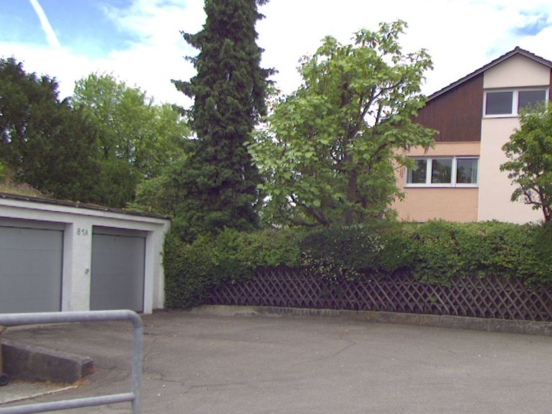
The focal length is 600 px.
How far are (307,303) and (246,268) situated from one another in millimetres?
1795

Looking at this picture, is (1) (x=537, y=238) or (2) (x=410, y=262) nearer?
(1) (x=537, y=238)

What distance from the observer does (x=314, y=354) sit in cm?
978

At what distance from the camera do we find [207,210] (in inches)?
642

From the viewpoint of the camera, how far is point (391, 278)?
1369 cm

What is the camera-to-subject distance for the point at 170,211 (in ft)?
53.8

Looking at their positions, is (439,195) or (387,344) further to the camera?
(439,195)

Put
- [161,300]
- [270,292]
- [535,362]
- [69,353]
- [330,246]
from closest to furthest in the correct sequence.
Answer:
[535,362] < [69,353] < [330,246] < [270,292] < [161,300]

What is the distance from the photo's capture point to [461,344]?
10511 mm

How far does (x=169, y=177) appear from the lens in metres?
16.7

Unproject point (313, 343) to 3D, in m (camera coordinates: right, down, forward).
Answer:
(0.67, 2.36, 10.58)

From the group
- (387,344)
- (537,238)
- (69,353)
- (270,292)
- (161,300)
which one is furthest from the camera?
(161,300)

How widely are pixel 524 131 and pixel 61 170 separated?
18853 mm

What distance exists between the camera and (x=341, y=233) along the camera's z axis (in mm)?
14163

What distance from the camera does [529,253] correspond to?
11793 millimetres

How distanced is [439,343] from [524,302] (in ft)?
8.74

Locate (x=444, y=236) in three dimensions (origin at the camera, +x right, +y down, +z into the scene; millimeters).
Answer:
(3628, 622, 12795)

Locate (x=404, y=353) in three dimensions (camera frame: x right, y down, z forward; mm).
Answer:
(2135, 2344, 9807)

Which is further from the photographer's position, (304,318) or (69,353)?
(304,318)

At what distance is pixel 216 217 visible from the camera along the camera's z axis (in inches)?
623

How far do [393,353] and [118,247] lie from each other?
317 inches

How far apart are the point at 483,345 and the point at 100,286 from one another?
29.4 feet

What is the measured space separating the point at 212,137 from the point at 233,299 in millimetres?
4261
